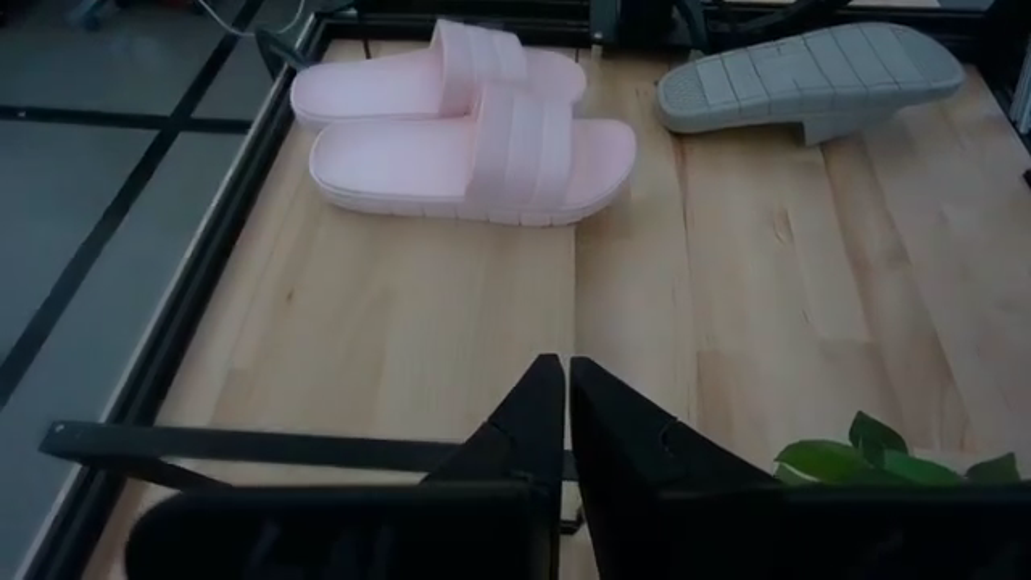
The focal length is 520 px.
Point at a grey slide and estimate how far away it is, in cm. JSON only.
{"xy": [828, 79], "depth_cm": 46.0}
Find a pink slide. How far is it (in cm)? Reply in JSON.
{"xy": [421, 82], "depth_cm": 43.8}
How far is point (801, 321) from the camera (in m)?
0.404
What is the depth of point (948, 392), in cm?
37.3
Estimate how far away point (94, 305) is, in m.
1.440
